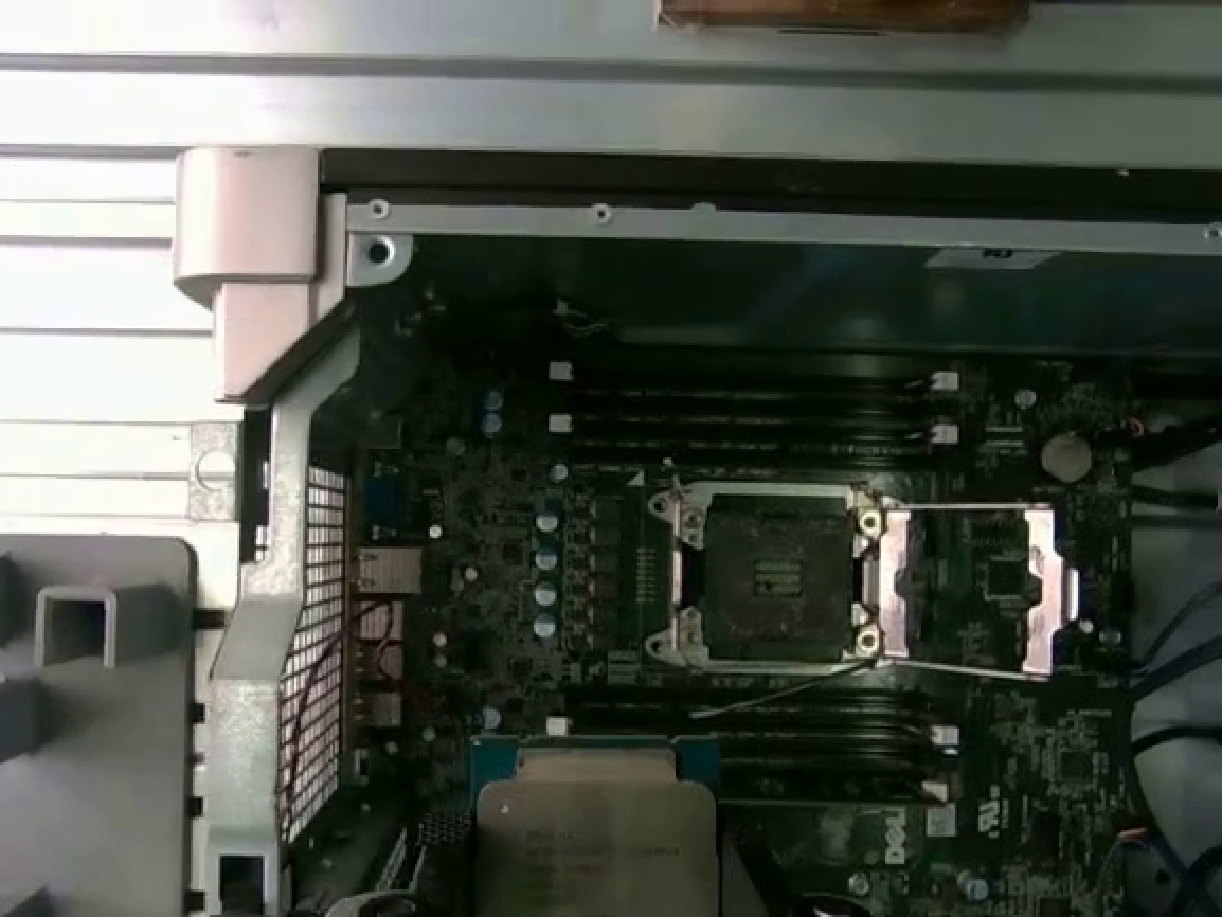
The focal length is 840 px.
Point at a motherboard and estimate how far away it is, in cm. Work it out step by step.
Pixel: (841, 566)
Opposite edges: (366, 621), (1129, 661)
Apparent size = sqrt((1129 - 366)**2 + (661 - 621)**2) = 764 px
Actual size ~ 30.1 cm
Depth = focal length * actual size / apparent size = 840 * 30.1 / 764 = 33.1 cm
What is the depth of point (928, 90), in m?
0.360
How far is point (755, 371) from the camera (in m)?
0.335
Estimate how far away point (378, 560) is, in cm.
30.6
